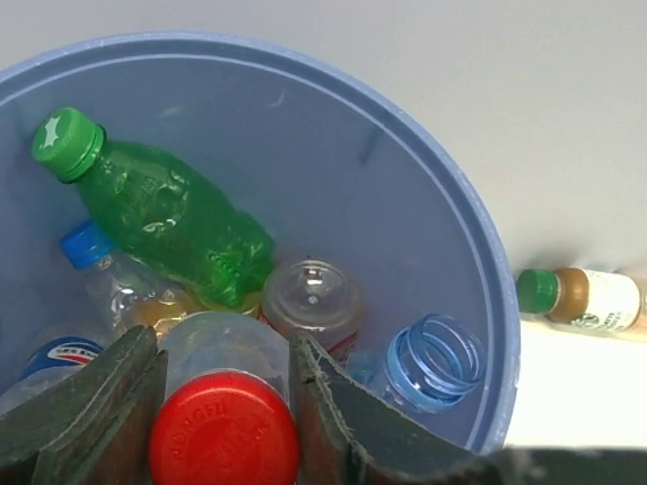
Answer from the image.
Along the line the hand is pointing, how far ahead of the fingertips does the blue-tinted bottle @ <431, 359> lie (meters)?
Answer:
Roughly 0.024 m ahead of the tips.
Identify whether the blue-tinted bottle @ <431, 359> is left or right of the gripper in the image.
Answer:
Should be right.
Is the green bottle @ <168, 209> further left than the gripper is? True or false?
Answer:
True
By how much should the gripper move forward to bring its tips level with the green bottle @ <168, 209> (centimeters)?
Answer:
Roughly 11.0 cm ahead of the tips.
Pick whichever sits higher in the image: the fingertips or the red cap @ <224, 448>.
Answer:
The fingertips are higher in the image.
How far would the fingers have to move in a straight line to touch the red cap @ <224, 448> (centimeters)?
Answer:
Something like 4.9 cm.
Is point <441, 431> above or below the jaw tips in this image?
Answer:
In the image, point <441, 431> is below the jaw tips.
